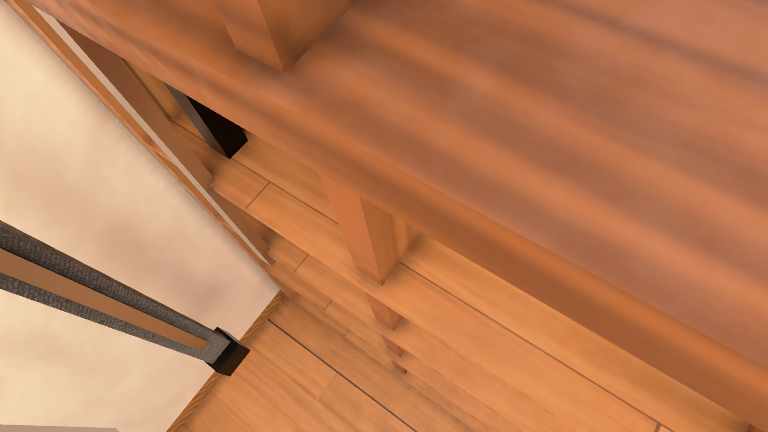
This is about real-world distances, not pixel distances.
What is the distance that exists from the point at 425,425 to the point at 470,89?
6.182ft

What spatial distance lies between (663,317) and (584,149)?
8.5cm

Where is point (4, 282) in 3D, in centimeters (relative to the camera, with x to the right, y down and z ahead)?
(-57.5, 10.1, 66.0)

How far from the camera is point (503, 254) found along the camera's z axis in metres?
0.23

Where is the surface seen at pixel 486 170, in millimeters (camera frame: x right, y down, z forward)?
(51, -23, 217)

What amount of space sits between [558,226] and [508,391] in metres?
0.96

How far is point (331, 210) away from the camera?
0.87 meters

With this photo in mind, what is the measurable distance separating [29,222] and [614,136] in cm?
110.6

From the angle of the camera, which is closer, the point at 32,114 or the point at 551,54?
the point at 551,54

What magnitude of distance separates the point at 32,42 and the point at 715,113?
98.5cm

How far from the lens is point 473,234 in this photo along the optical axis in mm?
229

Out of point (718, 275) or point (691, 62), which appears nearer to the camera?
point (718, 275)

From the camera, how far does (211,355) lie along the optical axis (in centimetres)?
129.9

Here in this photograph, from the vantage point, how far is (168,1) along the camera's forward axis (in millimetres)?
296

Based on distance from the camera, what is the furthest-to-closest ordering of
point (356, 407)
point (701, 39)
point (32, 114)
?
point (356, 407), point (32, 114), point (701, 39)

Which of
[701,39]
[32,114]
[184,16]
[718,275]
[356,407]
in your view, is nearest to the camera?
[718,275]

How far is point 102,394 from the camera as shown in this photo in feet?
4.51

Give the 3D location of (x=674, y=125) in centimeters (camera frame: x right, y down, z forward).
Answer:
(14.7, -4.6, 22.0)

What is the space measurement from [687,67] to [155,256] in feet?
4.41

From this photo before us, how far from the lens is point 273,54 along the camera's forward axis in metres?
0.25

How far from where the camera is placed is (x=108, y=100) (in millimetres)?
864

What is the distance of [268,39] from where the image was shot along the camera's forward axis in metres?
0.24

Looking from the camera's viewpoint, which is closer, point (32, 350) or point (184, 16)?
point (184, 16)
